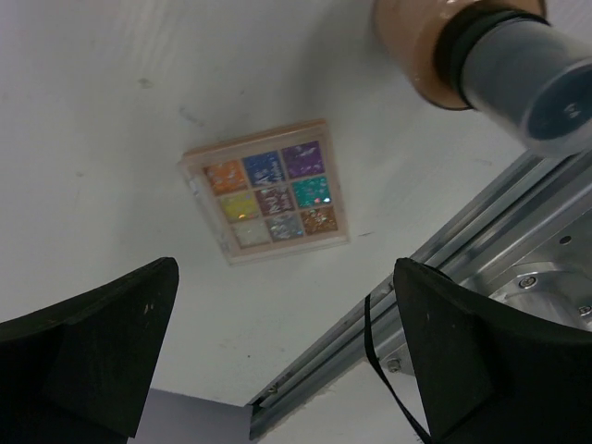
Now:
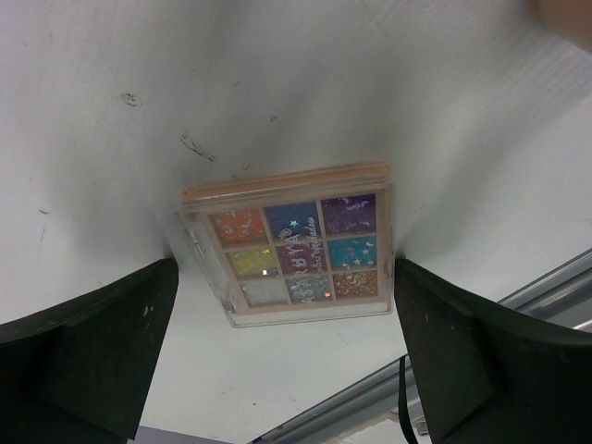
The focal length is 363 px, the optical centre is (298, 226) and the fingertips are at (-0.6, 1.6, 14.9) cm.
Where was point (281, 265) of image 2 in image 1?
[260, 207]
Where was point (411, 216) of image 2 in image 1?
[348, 158]
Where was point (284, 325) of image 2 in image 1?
[269, 261]
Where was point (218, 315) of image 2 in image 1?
[218, 257]
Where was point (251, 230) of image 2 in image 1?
[234, 179]
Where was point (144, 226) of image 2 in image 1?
[156, 181]
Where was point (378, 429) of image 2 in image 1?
[356, 373]
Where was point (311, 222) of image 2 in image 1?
[277, 168]
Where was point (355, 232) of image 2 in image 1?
[310, 174]
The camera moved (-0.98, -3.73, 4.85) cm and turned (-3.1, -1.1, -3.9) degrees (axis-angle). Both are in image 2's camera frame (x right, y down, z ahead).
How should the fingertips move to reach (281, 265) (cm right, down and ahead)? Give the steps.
In image 1: (260, 207)
Lens distortion: small
Without the rotation = (260, 207) rotated by (3.1, 1.1, 3.9) degrees = (269, 185)
Disparity in y = 185 - 265 = -80 px
Pixels from centre = 185 - 226 = -41 px
Depth = (focal length * move down - pixels from centre * move ahead) / disparity = (363 * (-3.73) - (-41) * 4.85) / (-80) = (-1353.99 - (-198.85)) / (-80) = -1155.14 / (-80) = 14.4 cm
Right of the camera = (x - centre x) * depth / focal length = (281 - 298) * 14.4 / 363 = -0.7 cm
Down from the camera = (y - centre y) * depth / focal length = (265 - 226) * 14.4 / 363 = 1.5 cm
From the fingertips = (right, down, depth) - fingertips = (-0.7, 1.5, 14.4) - (-0.6, 1.6, 14.9) = (-0.1, -0.1, -0.5) cm
If I closed now, would that point be between the fingertips? yes
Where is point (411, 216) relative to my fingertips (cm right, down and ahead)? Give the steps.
In image 1: (348, 158)
Lens distortion: small
Without the rotation = (348, 158) rotated by (3.1, 1.1, 3.9) degrees = (361, 141)
Disparity in y = 141 - 216 = -75 px
Pixels from centre = 141 - 226 = -85 px
Depth = (focal length * move down - pixels from centre * move ahead) / disparity = (363 * (-3.73) - (-85) * 4.85) / (-75) = (-1353.99 - (-412.25)) / (-75) = -941.74 / (-75) = 12.6 cm
Right of the camera = (x - centre x) * depth / focal length = (411 - 298) * 12.6 / 363 = 3.9 cm
Down from the camera = (y - centre y) * depth / focal length = (216 - 226) * 12.6 / 363 = -0.3 cm
From the fingertips = (right, down, depth) - fingertips = (3.9, -0.3, 12.6) - (-0.6, 1.6, 14.9) = (4.5, -1.9, -2.3) cm
If I closed now, would that point be between the fingertips? no
